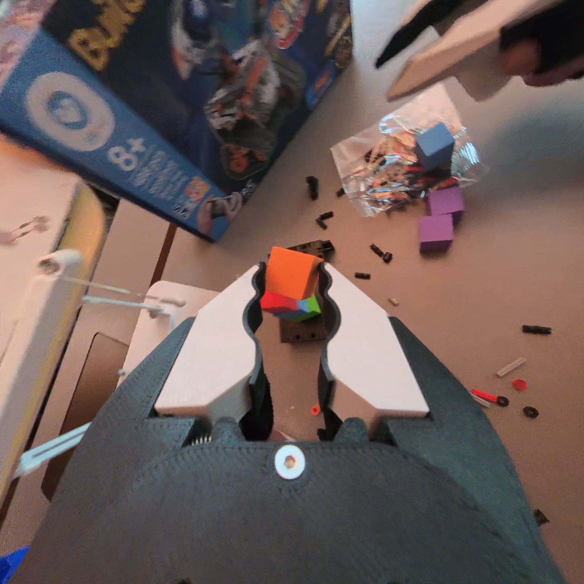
Question: The orange cube at (289, 276) — depth? Give it in cm.
Answer: Around 13.7 cm.

Question: what is distance between the bag at (395, 177) and pixel (487, 361)
Give it in cm.
Answer: Best guess: 19.7 cm.

Question: How far back from the lens is pixel (173, 399)? Give it in cm.
Answer: Approximately 6.5 cm.

Question: How far away does the bag at (395, 177) sit from the point where this was shot? Give it in cm.
Answer: 26.2 cm, roughly.

Question: Along the viewing direction, how far away is pixel (38, 477)? Give it in cm.
Answer: It's about 39.4 cm away.

Question: which is nearer, pixel (487, 361) or pixel (170, 380)
Answer: I'd say pixel (170, 380).

